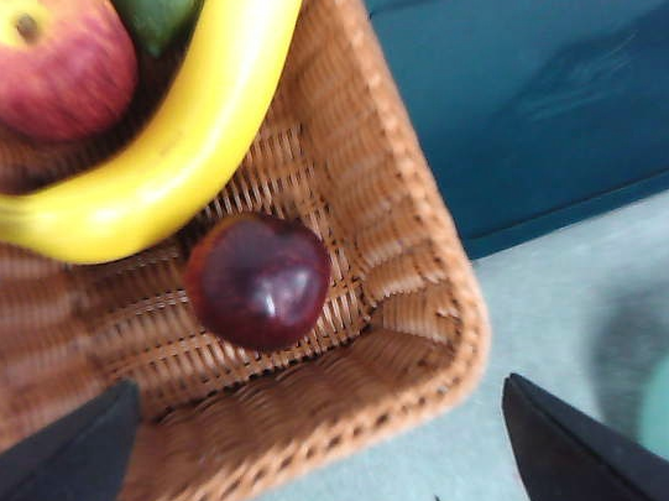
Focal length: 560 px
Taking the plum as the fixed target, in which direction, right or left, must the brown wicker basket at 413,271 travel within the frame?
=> left
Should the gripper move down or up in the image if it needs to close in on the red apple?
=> up
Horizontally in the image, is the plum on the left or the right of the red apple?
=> right
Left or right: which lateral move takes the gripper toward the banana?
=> left
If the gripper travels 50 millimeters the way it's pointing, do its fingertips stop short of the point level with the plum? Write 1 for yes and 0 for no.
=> 1
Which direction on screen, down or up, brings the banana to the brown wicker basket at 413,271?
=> down
